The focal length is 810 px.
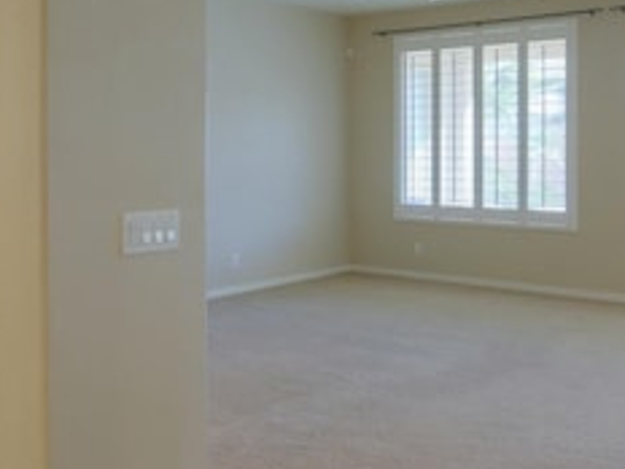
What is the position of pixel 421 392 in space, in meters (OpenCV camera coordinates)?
(0.60, 0.86, 4.56)

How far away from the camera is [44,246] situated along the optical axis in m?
2.06

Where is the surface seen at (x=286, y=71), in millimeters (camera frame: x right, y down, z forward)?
(-252, -1602, 7820)

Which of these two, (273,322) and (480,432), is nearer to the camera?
(480,432)

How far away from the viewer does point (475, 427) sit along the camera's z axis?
4000 mm

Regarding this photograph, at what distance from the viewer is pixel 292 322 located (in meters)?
6.27

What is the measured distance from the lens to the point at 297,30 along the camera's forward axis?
7.89m

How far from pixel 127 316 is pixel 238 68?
17.4 feet

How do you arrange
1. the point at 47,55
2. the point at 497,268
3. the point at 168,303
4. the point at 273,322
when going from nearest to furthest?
the point at 47,55
the point at 168,303
the point at 273,322
the point at 497,268

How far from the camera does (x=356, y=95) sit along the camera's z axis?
851cm

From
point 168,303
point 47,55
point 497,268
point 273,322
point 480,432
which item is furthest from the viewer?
point 497,268

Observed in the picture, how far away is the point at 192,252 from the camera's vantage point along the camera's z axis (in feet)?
8.02

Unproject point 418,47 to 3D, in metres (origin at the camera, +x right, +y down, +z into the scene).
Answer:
(1.06, -1.89, 8.01)

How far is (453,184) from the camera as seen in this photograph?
7.94m

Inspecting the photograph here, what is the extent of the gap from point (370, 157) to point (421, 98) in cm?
86

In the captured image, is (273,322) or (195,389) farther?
(273,322)

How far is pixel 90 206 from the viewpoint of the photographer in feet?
7.04

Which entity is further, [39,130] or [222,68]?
[222,68]

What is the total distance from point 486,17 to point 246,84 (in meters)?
2.34

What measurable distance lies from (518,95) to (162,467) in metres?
5.85

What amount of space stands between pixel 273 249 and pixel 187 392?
538cm

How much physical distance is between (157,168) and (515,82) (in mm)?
5740

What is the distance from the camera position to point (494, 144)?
764 cm
